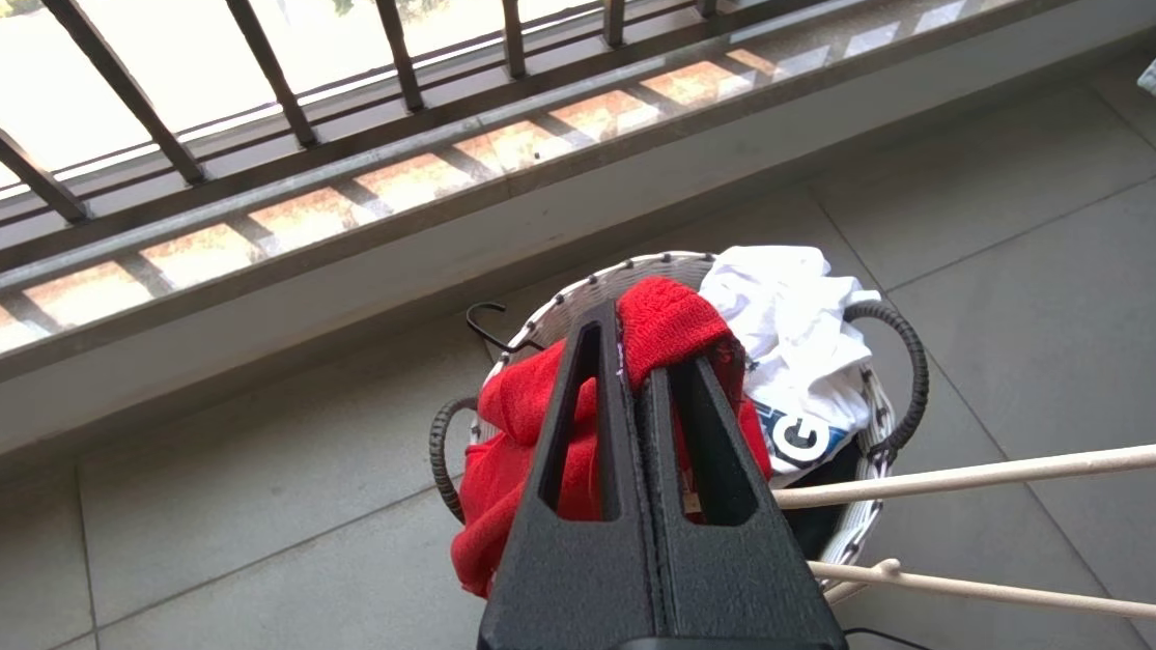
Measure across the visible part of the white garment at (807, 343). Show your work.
Actual size ≈ 19.6 cm
Edge pixels: (771, 246), (845, 444)
Apparent size = √((845 − 771)² + (444 − 246)²) = 211 px
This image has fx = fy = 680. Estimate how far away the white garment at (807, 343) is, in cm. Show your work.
Distance from the camera = focal length × actual size / apparent size = 680 × 19.6 / 211 = 63.2 cm
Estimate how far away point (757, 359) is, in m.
0.611
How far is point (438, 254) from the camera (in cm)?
87.5
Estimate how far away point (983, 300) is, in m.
1.013
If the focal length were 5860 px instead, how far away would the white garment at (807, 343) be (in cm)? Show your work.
Distance from the camera = focal length × actual size / apparent size = 5860 × 19.6 / 211 = 544.3 cm
